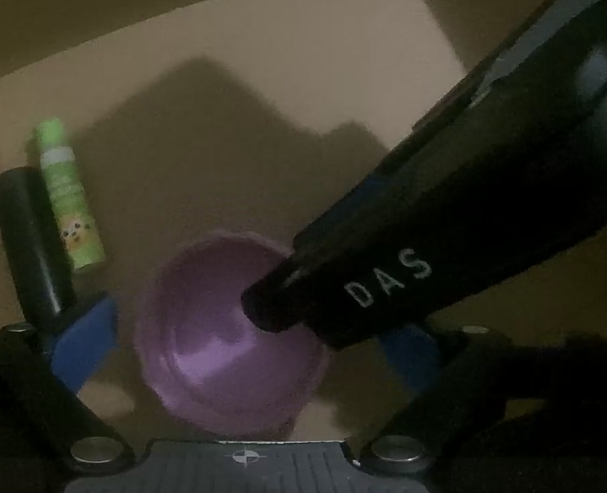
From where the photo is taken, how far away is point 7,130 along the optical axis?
194mm

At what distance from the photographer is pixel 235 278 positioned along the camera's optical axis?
6.74 inches

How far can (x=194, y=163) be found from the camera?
8.02 inches

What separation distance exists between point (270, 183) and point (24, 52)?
127 mm

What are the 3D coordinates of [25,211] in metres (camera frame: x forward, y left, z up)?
(0.175, 0.106, 0.011)

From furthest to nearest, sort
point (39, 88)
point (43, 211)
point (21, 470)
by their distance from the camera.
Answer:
point (39, 88) → point (43, 211) → point (21, 470)

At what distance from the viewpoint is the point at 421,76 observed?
222 millimetres

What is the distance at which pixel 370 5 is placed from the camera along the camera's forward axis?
8.85 inches

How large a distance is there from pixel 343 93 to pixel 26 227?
0.14 m

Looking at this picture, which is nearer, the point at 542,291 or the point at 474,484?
the point at 474,484

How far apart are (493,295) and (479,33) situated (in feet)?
0.42

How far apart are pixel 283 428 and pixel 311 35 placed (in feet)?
0.56

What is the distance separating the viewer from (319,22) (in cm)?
22.0

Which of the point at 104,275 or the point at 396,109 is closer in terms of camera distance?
the point at 104,275

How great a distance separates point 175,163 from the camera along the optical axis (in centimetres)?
20.3

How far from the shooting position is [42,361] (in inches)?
3.36

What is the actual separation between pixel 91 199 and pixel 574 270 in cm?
22.2

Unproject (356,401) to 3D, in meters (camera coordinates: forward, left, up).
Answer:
(0.199, -0.022, -0.063)

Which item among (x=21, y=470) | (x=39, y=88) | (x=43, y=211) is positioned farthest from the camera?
(x=39, y=88)

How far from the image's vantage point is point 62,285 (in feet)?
0.58

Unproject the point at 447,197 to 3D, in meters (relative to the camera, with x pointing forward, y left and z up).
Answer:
(0.078, -0.023, 0.007)

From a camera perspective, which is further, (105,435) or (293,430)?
(293,430)

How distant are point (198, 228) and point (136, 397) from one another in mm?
73
